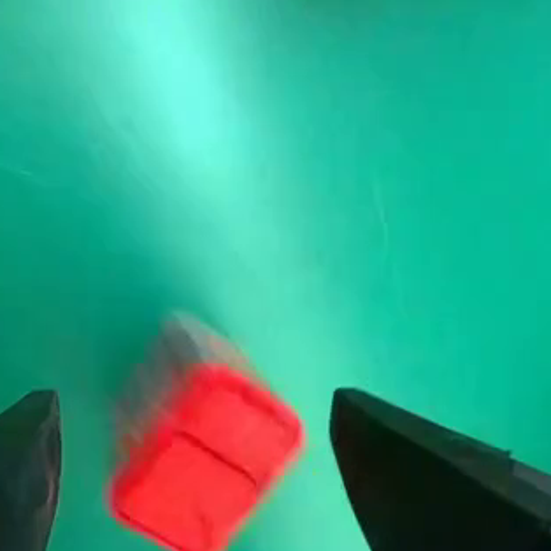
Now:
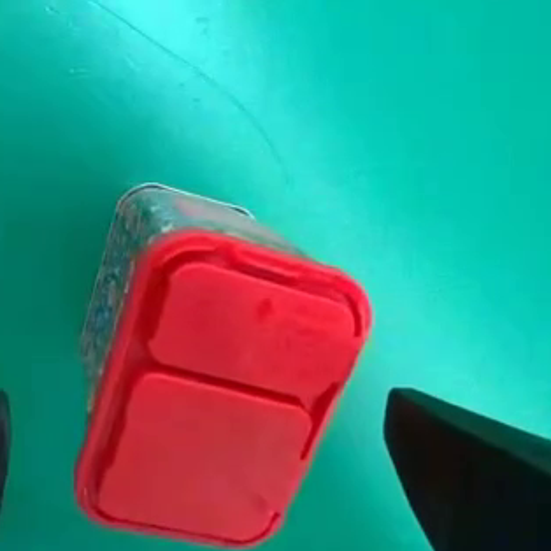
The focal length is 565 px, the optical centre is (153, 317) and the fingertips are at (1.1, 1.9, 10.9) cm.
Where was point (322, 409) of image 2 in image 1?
[262, 486]
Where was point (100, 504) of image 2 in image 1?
[125, 510]
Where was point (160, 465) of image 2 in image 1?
[165, 494]
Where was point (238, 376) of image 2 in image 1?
[224, 452]
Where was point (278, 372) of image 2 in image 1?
[244, 456]
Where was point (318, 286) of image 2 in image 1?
[274, 416]
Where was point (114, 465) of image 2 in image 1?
[142, 487]
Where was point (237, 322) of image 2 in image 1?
[229, 422]
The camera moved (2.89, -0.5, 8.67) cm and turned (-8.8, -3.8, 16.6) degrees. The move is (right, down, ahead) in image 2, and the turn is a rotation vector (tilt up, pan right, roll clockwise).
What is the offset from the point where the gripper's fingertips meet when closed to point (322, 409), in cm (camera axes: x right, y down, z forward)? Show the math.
In image 1: (262, 486)
Lens distortion: small
Without the rotation = (262, 486) rotated by (8.8, 3.8, -16.6) degrees = (328, 356)
Disparity in y = 356 - 409 = -53 px
Pixels from centre = 356 - 317 = 39 px
Depth = (focal length × move down - pixels from centre × move ahead) / disparity = (565 × (-0.5) - 39 × 8.67) / (-53) = (-282.5 - 338.13) / (-53) = -620.63 / (-53) = 11.7 cm
Right of the camera = (x - centre x) × depth / focal length = (322 - 153) × 11.7 / 565 = 3.5 cm
Down from the camera = (y - centre y) × depth / focal length = (409 - 317) × 11.7 / 565 = 1.9 cm
Offset = (right, down, depth) - fingertips = (3.5, 1.9, 11.7) - (1.1, 1.9, 10.9) = (2.4, 0.0, 0.8) cm
Would the fingertips close on that exact spot? maybe
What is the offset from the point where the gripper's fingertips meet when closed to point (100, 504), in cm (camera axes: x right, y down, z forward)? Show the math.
In image 1: (125, 510)
Lens distortion: small
Without the rotation = (125, 510) rotated by (8.8, 3.8, -16.6) degrees = (204, 413)
Disparity in x = 204 - 100 = 104 px
Pixels from centre = 204 - 153 = 51 px
Depth = (focal length × move right - pixels from centre × move ahead) / disparity = (565 × 2.89 - 51 × 8.67) / 104 = (1632.85 - 442.17) / 104 = 1190.68 / 104 = 11.4 cm
Right of the camera = (x - centre x) × depth / focal length = (100 - 153) × 11.4 / 565 = -1.1 cm
Down from the camera = (y - centre y) × depth / focal length = (504 - 317) × 11.4 / 565 = 3.8 cm
Offset = (right, down, depth) - fingertips = (-1.1, 3.8, 11.4) - (1.1, 1.9, 10.9) = (-2.2, 1.9, 0.5) cm
Would the fingertips close on that exact spot? no
